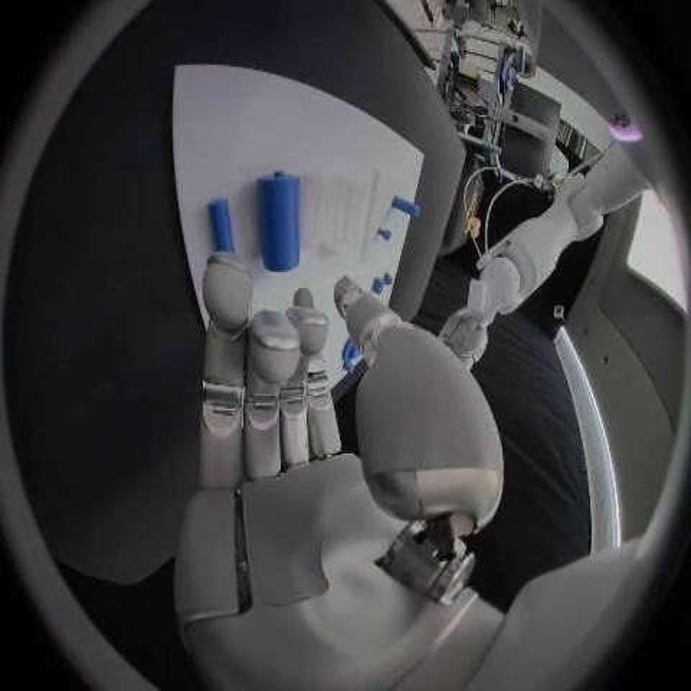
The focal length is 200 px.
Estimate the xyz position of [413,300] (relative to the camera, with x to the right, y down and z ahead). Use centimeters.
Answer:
(26.8, -12.7, 66.5)

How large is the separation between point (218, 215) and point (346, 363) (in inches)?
12.29

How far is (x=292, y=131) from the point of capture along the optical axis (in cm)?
12.1

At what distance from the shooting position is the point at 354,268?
28.0 centimetres

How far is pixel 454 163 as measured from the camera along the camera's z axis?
1.391 feet

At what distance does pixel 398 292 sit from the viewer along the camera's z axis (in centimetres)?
49.5

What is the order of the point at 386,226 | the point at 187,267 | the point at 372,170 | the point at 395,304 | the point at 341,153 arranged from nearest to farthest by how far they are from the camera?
the point at 187,267
the point at 341,153
the point at 372,170
the point at 386,226
the point at 395,304

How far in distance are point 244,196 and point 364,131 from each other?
15.3 cm

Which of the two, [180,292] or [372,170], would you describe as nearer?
[180,292]

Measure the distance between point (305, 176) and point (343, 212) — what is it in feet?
0.218

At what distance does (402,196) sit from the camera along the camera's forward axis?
290 millimetres

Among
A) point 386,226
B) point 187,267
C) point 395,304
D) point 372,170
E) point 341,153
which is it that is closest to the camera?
point 187,267

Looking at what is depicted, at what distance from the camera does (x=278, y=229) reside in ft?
0.422

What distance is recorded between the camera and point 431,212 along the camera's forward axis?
0.438 m

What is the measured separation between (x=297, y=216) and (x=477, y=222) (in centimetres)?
237.3

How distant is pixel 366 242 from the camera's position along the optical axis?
269mm

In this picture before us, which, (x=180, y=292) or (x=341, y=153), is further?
(x=341, y=153)

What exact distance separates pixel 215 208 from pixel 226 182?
20mm

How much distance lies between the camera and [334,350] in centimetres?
34.5

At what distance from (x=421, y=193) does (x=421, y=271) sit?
0.870 ft

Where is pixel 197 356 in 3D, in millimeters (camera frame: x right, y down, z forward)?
(-130, 9, 149)

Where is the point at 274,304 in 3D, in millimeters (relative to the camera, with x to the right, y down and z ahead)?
(-69, -33, 195)
